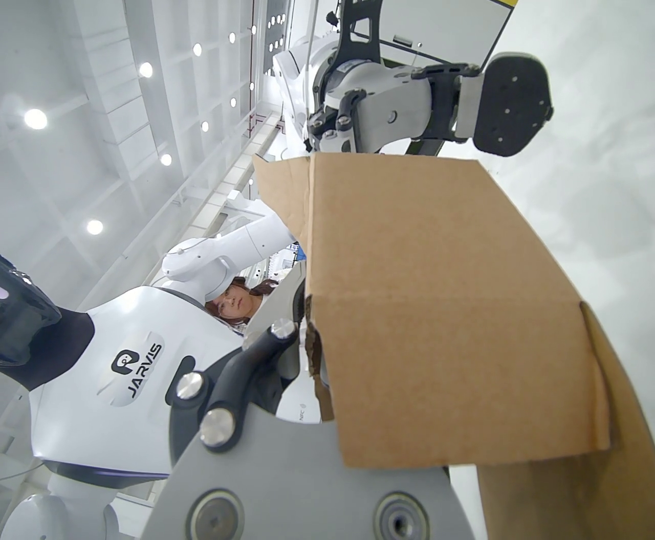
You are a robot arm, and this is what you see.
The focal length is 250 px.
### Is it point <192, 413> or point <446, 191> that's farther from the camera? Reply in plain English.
That would be point <446, 191>.

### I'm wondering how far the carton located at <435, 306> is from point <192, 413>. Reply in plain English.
~0.071 metres

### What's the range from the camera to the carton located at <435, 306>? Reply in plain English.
0.063 metres from the camera.

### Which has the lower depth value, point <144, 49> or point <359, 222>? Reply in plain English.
Point <359, 222> is the nearer one.

